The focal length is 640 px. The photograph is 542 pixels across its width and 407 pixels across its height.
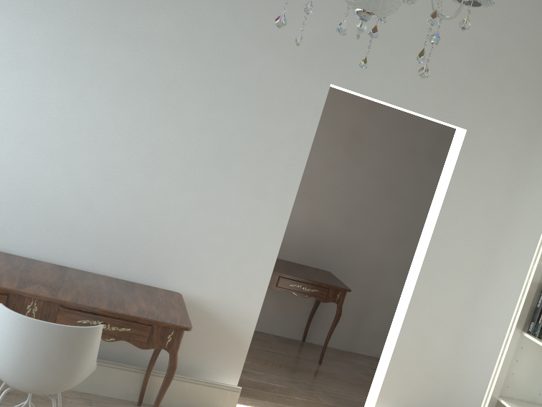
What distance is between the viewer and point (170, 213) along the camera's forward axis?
11.5 ft

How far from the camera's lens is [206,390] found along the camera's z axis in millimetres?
3619

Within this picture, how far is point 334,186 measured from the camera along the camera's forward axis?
5.42 meters

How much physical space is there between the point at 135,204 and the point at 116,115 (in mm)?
486

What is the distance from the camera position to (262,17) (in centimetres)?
343

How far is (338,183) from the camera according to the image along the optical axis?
5.42 meters

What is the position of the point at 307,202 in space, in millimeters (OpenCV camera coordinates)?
(306, -6, 5386)

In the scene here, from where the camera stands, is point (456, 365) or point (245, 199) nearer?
point (245, 199)

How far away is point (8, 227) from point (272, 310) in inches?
106

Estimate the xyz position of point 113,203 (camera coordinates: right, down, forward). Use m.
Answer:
(-0.85, 0.00, 3.41)

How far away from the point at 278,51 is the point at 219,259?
47.4 inches

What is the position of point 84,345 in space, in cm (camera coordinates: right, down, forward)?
(-73, 56, 249)

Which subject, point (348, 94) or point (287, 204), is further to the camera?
point (348, 94)

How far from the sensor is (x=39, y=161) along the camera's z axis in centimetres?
328

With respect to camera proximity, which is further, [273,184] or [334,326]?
[334,326]

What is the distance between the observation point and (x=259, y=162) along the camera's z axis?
11.7 feet

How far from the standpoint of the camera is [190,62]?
11.1 feet

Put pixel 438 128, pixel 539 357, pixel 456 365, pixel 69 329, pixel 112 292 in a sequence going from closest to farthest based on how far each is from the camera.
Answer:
pixel 69 329 → pixel 112 292 → pixel 539 357 → pixel 456 365 → pixel 438 128

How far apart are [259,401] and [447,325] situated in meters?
1.28

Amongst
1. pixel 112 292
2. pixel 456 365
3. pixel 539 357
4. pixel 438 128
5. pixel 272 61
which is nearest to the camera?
pixel 112 292

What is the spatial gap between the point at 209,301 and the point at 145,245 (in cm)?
49

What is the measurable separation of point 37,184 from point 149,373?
1180 mm

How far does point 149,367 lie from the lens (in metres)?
3.47
